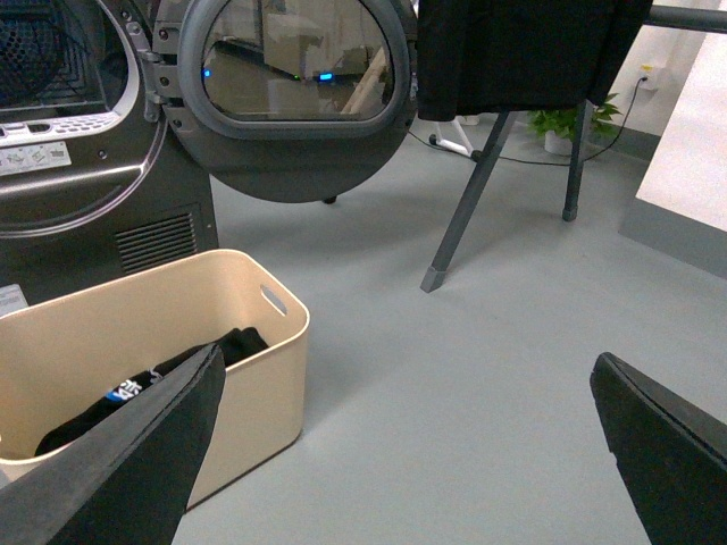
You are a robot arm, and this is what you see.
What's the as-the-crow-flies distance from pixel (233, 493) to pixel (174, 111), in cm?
61.8 centimeters.
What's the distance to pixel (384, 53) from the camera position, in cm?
86.2 centimeters.
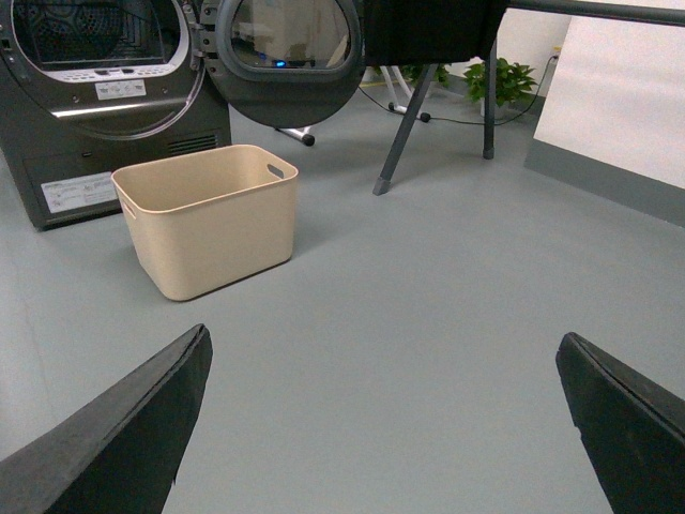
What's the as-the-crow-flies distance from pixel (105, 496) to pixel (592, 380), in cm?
9.1 centimeters.
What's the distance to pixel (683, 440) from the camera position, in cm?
6.7 centimeters.
